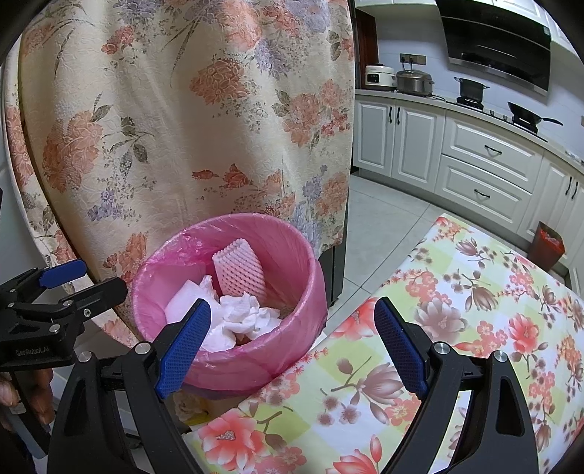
From the camera, the spot at pixel (416,168) is more distant than the flowered counter at (457,312) by 1239 mm.
The flowered counter at (457,312) and the spot at pixel (289,423) sit about 260 mm from each other.
A straight line from the spot at pixel (359,112) to the spot at pixel (148,158) would be 1753 mm long.
The spot at pixel (148,158) sits 267 mm from the camera.
The image puts the spot at pixel (197,280) at a depth of 362 mm.
Taking depth into account, the spot at pixel (153,102) and the spot at pixel (462,251) are 553 mm apart.
